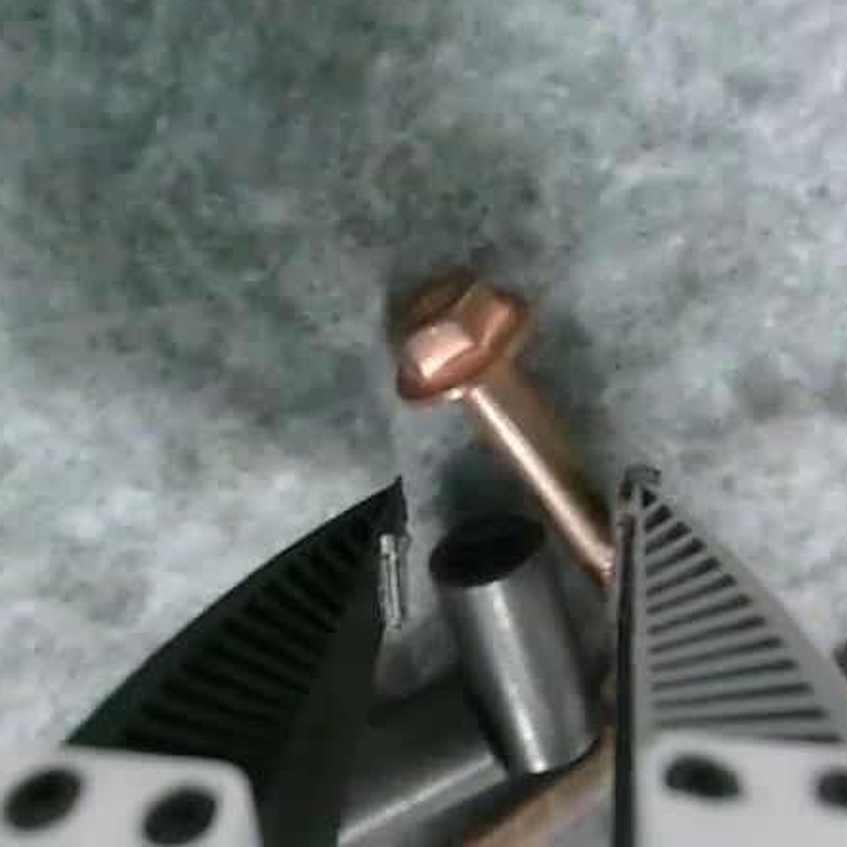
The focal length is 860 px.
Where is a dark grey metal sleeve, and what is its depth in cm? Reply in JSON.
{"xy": [494, 568], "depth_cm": 11.7}
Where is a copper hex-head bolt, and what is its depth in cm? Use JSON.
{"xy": [459, 331], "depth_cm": 10.7}
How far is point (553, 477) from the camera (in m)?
0.119
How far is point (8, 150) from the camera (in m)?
0.105
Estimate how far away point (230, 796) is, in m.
0.074
